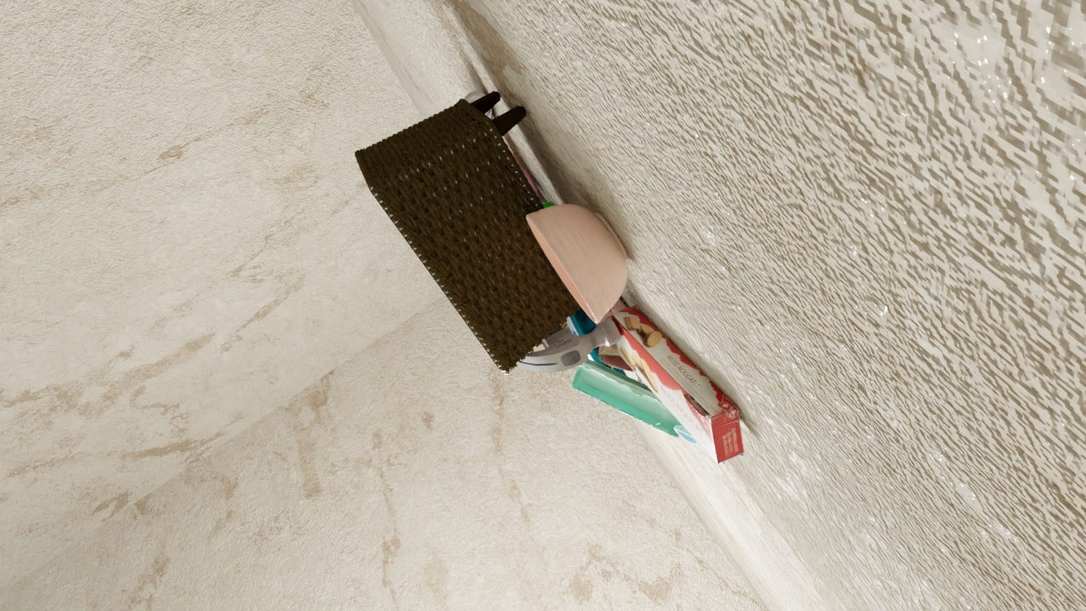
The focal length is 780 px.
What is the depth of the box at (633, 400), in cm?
116.1
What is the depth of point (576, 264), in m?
0.884
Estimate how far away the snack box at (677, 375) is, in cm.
99.3
